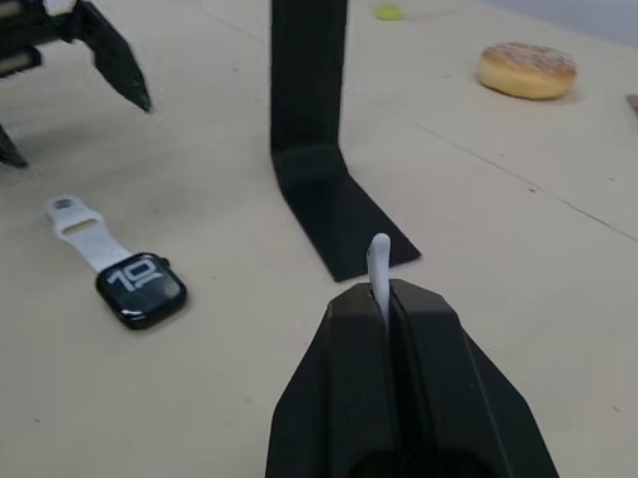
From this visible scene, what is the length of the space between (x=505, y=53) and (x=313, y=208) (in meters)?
0.30

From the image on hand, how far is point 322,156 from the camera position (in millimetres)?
342

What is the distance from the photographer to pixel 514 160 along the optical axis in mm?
380

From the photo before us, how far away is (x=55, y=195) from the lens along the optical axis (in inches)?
12.20

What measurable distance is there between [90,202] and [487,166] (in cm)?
27.5

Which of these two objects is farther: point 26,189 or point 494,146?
point 494,146

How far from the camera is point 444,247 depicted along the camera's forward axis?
0.29m

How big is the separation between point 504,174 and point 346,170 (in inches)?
4.64

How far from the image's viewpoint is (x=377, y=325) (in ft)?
0.24

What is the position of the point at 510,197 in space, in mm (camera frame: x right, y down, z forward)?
(130, -29, 339)

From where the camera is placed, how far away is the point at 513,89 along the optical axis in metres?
0.47

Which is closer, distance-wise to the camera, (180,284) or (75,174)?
(180,284)

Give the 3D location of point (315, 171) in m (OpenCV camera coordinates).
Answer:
(-0.003, -0.045, 0.339)

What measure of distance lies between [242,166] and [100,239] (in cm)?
11.2

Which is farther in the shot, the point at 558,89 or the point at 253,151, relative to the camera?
the point at 558,89

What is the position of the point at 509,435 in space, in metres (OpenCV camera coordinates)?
(0.024, 0.025, 0.061)

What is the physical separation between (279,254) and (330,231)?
0.03 meters

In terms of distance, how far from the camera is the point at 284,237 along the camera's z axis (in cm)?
29.5

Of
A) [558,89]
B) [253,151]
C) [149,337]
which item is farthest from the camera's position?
[558,89]

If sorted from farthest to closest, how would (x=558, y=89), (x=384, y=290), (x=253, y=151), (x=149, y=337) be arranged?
(x=558, y=89) > (x=253, y=151) > (x=149, y=337) > (x=384, y=290)

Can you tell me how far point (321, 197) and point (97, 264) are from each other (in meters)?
0.14

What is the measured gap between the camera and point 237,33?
0.57 metres

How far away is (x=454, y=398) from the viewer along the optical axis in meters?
0.06
